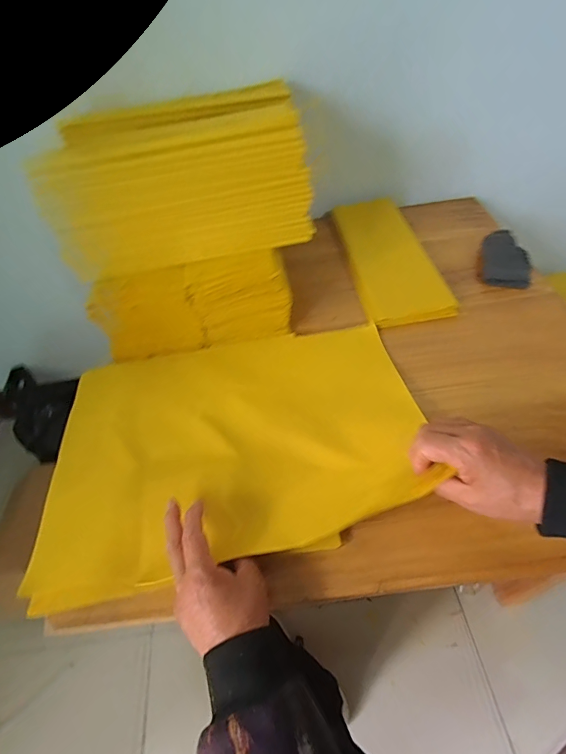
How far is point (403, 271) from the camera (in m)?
0.647
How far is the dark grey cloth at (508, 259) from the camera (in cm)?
62.0
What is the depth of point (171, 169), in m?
0.452
